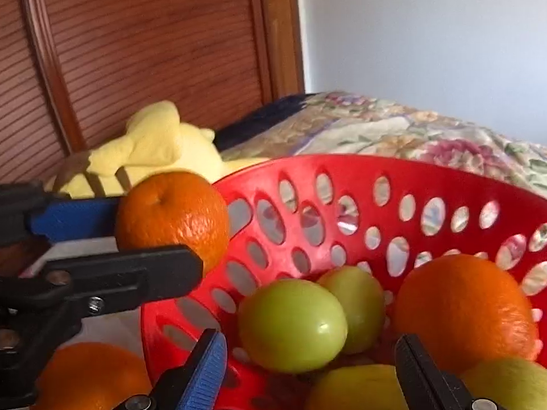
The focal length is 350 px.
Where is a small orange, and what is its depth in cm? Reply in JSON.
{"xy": [172, 208], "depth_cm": 11.3}
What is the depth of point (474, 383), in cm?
11.5
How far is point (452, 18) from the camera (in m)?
1.412
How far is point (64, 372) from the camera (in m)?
0.135
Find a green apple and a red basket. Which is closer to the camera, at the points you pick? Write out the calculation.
Green apple: at (355, 288), depth ≈ 20.8 cm
Red basket: at (305, 216), depth ≈ 23.8 cm
Compare the depths: 20.8 < 23.8
Answer: green apple
